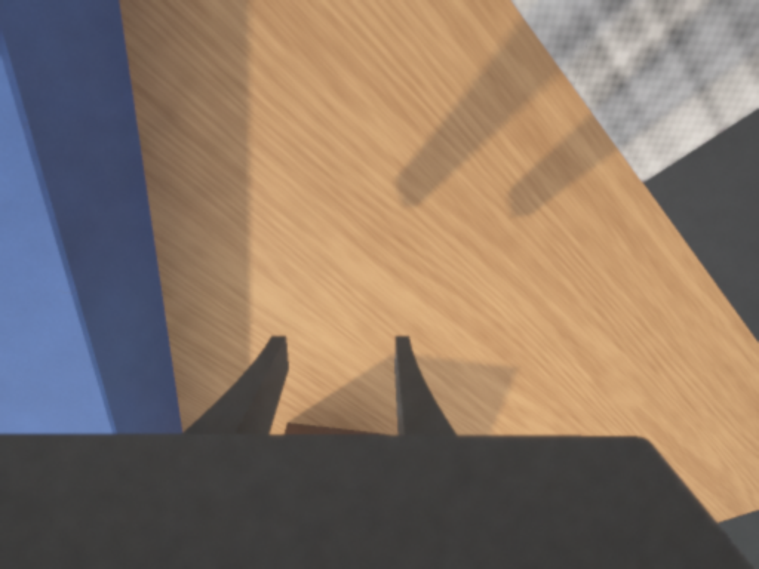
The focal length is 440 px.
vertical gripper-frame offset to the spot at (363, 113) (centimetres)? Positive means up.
+6.1
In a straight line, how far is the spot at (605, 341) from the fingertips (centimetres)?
9.5
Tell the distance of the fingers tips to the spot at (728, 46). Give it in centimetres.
11.8
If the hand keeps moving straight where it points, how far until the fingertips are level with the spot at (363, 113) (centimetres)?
1.7
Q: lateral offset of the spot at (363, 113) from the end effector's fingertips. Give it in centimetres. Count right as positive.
+0.6
